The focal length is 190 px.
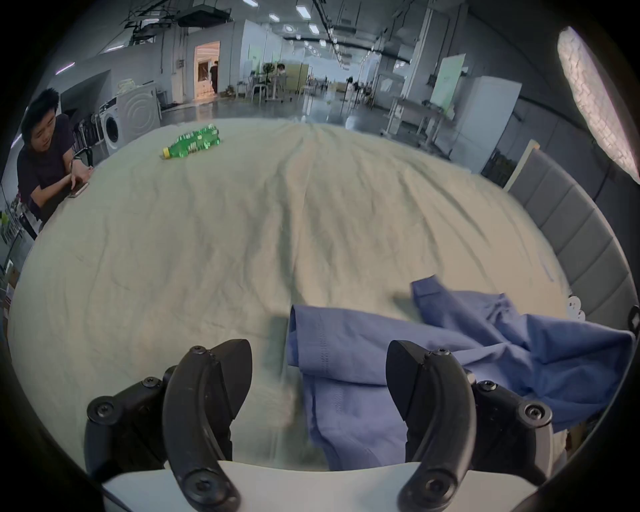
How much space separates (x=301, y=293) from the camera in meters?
0.172

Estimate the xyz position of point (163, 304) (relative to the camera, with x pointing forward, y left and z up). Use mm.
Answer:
(138, 150, -45)

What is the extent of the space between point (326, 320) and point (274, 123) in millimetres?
674

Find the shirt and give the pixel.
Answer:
(502, 346)

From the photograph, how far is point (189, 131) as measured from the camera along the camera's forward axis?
1.558ft

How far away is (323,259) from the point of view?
0.202 m

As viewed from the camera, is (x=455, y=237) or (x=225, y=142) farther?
(x=225, y=142)

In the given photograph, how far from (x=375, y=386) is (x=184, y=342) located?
0.162m

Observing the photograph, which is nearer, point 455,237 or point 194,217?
point 194,217

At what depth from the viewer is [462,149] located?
2161mm

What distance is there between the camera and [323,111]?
128.60 inches

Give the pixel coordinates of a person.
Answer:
(45, 156)

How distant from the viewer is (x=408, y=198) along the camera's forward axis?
1.059ft

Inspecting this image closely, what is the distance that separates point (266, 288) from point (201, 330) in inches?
2.80

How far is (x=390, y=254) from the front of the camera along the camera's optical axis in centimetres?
22.3

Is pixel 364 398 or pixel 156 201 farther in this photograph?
pixel 156 201

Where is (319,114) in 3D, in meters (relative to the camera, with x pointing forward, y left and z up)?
(3.007, 0.015, 2.749)

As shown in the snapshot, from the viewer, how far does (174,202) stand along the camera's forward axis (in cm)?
22.8

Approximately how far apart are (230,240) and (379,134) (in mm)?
3354
